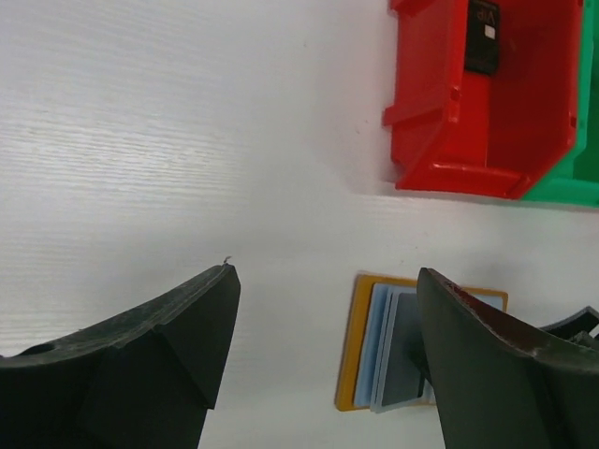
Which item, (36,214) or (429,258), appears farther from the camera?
(429,258)

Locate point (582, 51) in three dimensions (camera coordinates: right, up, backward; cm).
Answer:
(20.3, 12.4, -27.1)

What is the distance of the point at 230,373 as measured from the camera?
0.272 meters

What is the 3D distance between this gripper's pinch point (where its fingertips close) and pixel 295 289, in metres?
0.140

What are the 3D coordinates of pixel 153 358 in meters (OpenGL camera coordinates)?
(-0.030, -0.028, -0.086)

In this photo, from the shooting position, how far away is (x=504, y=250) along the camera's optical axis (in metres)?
0.357

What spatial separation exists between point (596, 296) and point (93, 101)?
49.3 cm

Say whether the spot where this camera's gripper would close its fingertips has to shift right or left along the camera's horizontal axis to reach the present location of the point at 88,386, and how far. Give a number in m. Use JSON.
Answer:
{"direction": "left", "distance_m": 0.043}

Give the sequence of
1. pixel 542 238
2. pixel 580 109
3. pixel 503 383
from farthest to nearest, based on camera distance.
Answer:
pixel 542 238, pixel 580 109, pixel 503 383

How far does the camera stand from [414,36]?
278 mm

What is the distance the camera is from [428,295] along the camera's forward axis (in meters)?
0.123

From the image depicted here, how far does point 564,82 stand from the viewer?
273 mm

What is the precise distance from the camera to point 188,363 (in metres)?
0.104

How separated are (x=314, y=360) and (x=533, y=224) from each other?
9.79 inches

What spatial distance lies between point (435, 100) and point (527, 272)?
0.729 feet

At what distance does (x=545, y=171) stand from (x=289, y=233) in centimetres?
19.5

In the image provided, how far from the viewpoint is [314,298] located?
11.47 inches

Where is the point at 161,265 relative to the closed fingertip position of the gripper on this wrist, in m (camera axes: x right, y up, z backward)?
(-0.093, -0.007, -0.107)

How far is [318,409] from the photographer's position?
29.5 centimetres

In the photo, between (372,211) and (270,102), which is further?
(372,211)

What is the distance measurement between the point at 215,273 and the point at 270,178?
0.499ft

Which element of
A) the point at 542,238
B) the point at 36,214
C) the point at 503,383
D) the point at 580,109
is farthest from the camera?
the point at 542,238

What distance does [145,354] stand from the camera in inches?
3.28

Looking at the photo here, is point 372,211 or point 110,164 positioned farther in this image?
point 372,211

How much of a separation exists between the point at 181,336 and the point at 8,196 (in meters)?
0.184

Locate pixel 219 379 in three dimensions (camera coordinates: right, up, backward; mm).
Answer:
(-25, -49, -131)

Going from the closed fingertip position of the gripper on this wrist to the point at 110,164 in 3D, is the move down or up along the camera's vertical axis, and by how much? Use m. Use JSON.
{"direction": "up", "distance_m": 0.053}
